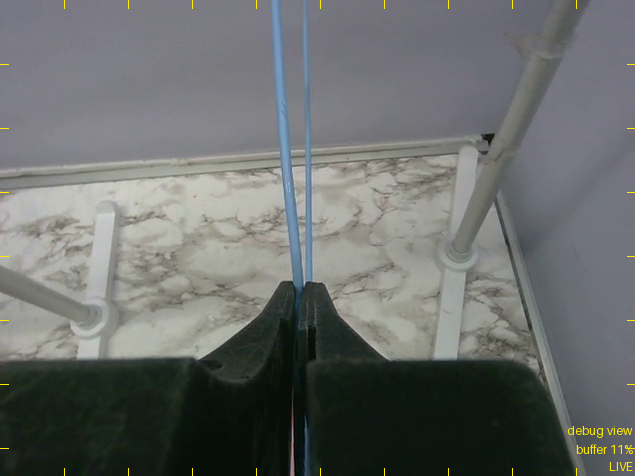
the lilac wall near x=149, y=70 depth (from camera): 0.507 m
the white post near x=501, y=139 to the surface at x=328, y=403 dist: 0.349 m
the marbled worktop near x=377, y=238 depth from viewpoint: 0.595 m
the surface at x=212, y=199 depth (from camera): 0.634 m
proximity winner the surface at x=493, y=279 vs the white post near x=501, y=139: The white post near x=501, y=139
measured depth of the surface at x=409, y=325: 0.539 m
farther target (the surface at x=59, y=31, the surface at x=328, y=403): The surface at x=59, y=31
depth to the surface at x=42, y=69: 0.496 m
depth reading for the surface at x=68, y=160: 0.669 m
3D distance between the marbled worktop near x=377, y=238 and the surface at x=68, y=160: 0.546 m
